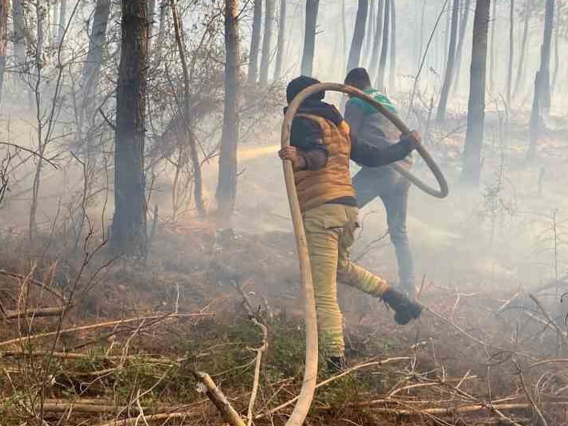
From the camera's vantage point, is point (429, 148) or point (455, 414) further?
point (429, 148)

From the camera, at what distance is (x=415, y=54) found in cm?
5967

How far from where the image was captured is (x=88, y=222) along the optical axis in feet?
27.4

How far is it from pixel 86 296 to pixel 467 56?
71000mm

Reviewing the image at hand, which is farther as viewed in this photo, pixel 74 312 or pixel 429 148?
pixel 429 148

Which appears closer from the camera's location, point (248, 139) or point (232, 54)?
point (232, 54)

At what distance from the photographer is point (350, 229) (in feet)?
19.5

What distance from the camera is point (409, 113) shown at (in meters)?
22.8

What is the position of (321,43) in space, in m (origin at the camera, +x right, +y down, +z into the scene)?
(3.28, -15.64, 65.97)

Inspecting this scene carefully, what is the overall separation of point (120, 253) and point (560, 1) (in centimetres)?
3066

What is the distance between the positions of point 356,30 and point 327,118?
13.6m

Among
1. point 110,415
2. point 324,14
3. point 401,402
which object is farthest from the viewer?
point 324,14

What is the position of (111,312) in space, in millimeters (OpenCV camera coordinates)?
(-1486, 857, 6014)

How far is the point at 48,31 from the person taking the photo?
16.5 meters

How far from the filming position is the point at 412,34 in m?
58.3

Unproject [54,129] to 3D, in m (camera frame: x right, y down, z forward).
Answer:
(-5.25, -1.91, 15.66)

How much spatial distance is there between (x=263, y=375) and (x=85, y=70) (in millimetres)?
11319

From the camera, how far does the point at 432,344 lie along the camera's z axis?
20.8 ft

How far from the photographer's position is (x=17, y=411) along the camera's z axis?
344cm

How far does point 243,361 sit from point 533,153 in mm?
19712

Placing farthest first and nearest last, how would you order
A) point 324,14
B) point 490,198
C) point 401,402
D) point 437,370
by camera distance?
point 324,14 → point 490,198 → point 437,370 → point 401,402

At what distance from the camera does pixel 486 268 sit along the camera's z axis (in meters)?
11.6

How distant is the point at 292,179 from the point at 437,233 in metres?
8.87
